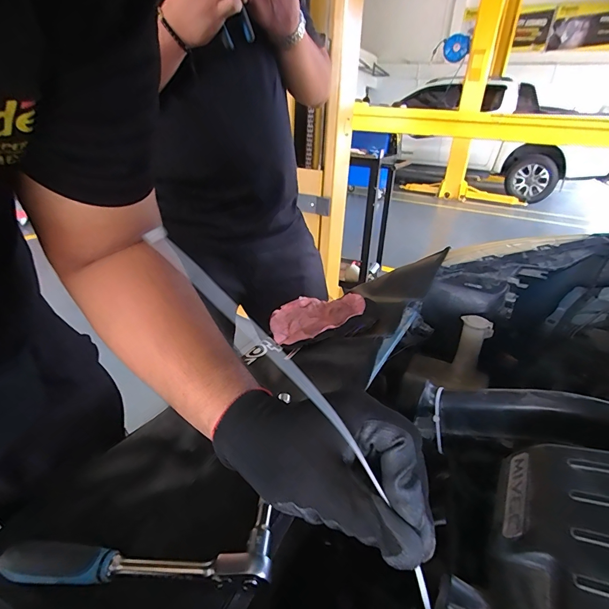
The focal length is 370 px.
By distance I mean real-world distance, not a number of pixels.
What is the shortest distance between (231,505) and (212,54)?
0.680 m

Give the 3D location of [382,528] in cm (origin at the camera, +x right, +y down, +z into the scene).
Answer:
(4.2, 12.1, 19.2)

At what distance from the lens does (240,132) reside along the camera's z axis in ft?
2.317

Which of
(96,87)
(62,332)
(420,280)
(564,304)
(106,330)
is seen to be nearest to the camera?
(96,87)

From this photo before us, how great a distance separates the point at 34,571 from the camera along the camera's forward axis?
0.820 feet

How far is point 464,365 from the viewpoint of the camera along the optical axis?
68.9 centimetres

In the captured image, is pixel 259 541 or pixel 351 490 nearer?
pixel 351 490

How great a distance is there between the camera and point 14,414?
414 millimetres

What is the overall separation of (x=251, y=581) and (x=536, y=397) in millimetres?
309

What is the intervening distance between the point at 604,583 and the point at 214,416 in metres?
0.243

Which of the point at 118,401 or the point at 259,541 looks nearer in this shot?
the point at 259,541

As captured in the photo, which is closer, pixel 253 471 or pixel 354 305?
pixel 253 471

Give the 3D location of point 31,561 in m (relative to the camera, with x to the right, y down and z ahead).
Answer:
(-0.189, 0.178, 0.255)

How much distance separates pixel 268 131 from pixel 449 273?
0.443 meters

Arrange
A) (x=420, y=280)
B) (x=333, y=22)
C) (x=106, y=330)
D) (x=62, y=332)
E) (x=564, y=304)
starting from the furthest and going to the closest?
(x=333, y=22)
(x=564, y=304)
(x=420, y=280)
(x=62, y=332)
(x=106, y=330)

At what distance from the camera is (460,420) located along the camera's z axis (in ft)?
1.326

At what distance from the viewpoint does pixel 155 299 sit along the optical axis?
0.990 feet

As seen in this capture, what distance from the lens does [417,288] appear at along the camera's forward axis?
2.186ft

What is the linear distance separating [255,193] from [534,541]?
696mm

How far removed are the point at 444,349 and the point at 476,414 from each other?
1.138 ft

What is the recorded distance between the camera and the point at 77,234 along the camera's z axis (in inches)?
11.61

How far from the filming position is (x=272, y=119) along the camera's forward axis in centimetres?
74.2

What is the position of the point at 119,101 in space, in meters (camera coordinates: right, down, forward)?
(-0.118, -0.129, 0.243)
